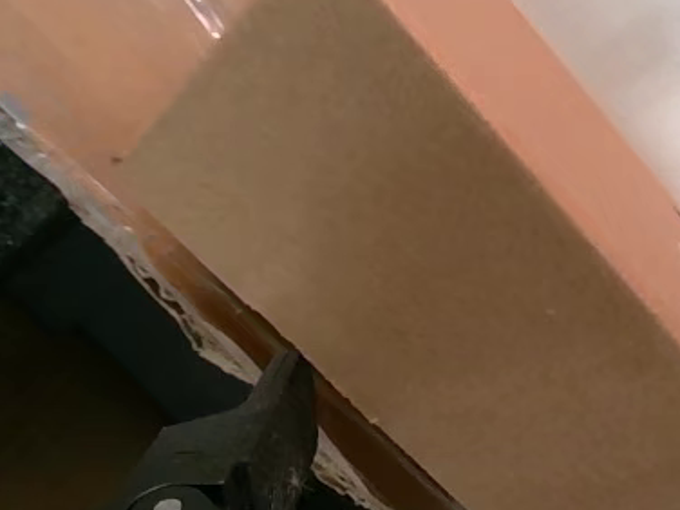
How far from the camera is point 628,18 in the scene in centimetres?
34.0

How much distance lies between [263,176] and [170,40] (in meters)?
0.138

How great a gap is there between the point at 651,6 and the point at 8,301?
36.8 cm

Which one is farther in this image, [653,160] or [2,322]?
[2,322]

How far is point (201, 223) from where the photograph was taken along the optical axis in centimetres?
14.0

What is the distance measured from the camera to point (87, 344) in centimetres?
48.5

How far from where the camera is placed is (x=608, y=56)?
1.143ft

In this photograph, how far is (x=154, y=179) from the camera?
0.139 m

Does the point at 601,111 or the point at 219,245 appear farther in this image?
the point at 601,111

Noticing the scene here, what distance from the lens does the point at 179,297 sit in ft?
0.620

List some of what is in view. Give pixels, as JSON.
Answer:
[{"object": "small cardboard box", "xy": [458, 304]}]

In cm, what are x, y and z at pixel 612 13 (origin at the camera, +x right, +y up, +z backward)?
(12.0, 10.7, -34.1)

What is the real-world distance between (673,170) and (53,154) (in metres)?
0.286

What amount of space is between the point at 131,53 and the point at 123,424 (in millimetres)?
312

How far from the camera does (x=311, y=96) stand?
0.125 meters

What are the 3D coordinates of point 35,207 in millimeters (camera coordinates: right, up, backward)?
(-124, 19, -364)

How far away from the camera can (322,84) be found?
0.123 m

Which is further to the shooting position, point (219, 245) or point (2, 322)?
point (2, 322)
